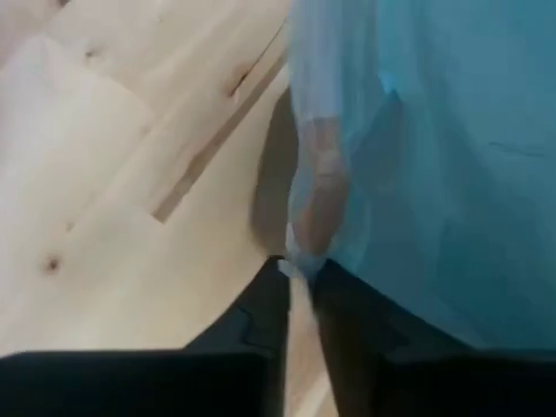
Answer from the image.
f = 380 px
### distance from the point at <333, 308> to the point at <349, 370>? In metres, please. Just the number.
0.013

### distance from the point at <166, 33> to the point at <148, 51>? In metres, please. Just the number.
0.017

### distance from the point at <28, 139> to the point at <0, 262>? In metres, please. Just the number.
0.070

